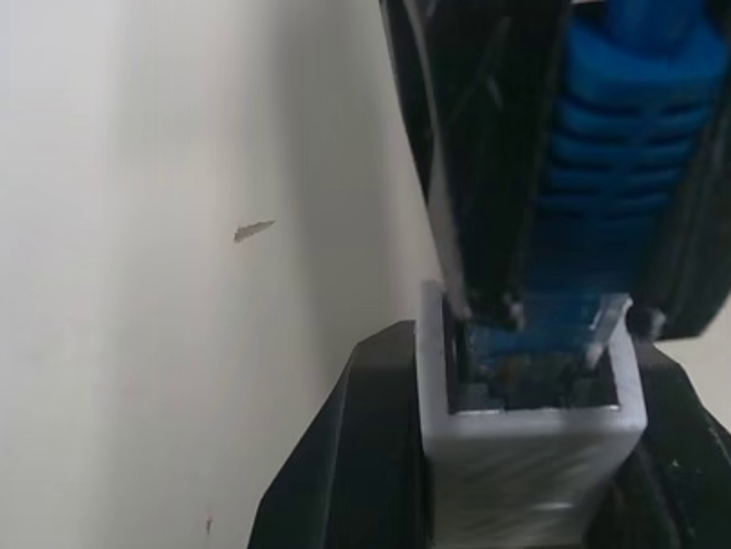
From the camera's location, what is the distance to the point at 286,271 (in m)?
0.12

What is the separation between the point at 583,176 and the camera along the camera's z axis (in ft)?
0.17

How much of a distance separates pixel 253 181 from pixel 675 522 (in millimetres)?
91

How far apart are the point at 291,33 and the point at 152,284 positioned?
6.2 cm

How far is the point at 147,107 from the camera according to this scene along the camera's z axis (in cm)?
13.9

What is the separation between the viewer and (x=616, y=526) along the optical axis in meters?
0.07

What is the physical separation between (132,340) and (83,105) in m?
0.05

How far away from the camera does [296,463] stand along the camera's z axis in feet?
0.21

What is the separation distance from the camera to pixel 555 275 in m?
0.06

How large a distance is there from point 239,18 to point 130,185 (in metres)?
0.05

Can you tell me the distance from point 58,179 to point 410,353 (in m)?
0.08

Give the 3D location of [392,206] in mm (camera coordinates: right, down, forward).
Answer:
(5, -12, 122)

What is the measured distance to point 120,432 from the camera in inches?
4.11

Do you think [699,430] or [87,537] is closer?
[699,430]

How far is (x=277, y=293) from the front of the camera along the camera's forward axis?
114mm

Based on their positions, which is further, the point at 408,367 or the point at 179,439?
the point at 179,439

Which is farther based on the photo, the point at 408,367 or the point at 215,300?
the point at 215,300

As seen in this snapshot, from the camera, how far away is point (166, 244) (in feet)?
0.40

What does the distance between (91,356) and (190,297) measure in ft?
0.06

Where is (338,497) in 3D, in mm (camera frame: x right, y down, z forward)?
(-2, 19, 61)

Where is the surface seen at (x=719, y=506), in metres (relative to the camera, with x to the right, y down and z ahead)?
(0.031, 0.020, 0.058)
